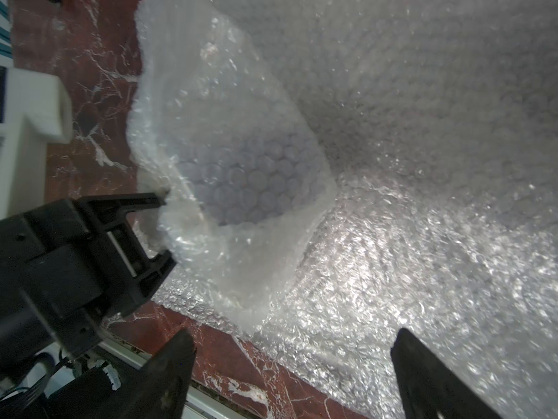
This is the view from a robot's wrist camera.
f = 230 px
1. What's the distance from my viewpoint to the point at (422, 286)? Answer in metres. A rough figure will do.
~0.18 m
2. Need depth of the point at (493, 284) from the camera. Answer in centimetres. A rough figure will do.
~16 cm
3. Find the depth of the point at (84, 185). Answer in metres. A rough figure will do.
~0.36 m
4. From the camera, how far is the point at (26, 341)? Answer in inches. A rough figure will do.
~5 in
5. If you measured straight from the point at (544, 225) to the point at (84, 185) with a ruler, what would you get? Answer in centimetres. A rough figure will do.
~51 cm
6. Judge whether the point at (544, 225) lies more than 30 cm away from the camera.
nope
